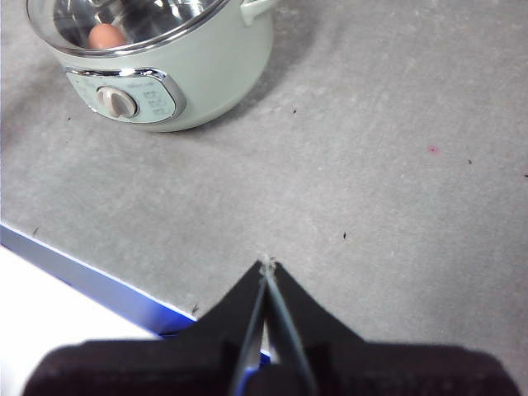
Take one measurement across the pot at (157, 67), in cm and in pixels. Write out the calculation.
Actual size ≈ 20.6 cm
Edges: (63, 66), (265, 66)
Size in pixels = 265 - 63 = 202 px
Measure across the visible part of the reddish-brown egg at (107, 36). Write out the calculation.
Actual size ≈ 3.8 cm
Edges: (89, 36), (124, 36)
Size in pixels = 124 - 89 = 35 px
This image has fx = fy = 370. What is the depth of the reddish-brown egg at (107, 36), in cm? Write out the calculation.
Distance from the camera = focal length * actual size / size in pixels = 370 * 3.8 / 35 = 40.2 cm
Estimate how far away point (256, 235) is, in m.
0.378
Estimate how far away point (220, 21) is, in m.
0.342
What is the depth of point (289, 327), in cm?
8.5
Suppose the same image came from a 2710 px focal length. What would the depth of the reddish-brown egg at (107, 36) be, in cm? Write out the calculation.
Distance from the camera = focal length * actual size / size in pixels = 2710 * 3.8 / 35 = 294.2 cm
